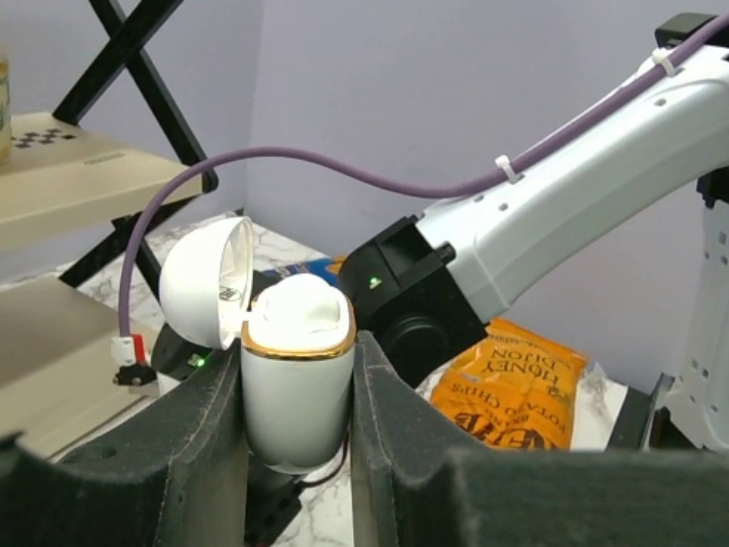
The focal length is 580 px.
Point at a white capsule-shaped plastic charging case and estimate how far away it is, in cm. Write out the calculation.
Location: (299, 327)
Endpoints: (202, 226), (341, 439)
Apparent size = sqrt((341 - 202)**2 + (439 - 226)**2) = 254 px
Real size ~ 5.1 cm
Depth = focal length * real size / apparent size = 580 * 5.1 / 254 = 11.6 cm
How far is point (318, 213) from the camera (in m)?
1.02
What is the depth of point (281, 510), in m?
0.38
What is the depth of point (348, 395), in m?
0.11
